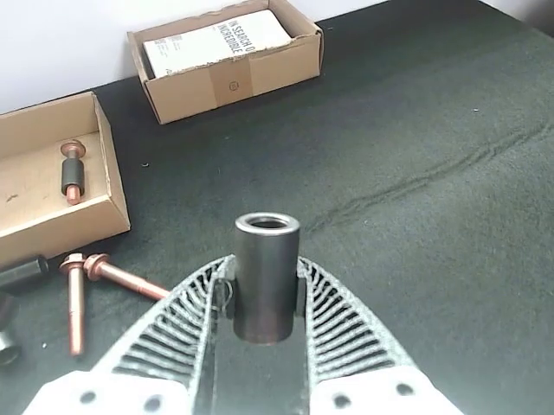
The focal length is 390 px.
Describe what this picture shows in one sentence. A gripper with ribbed fingers holds a dark metal sleeve upright over a dark surface, with copper-coloured bolts and two cardboard boxes nearby, one holding a bolt with a sleeve on it.
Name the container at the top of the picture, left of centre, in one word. Box
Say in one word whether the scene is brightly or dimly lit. Brightly
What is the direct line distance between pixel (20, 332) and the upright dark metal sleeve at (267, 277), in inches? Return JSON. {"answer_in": 10.2}
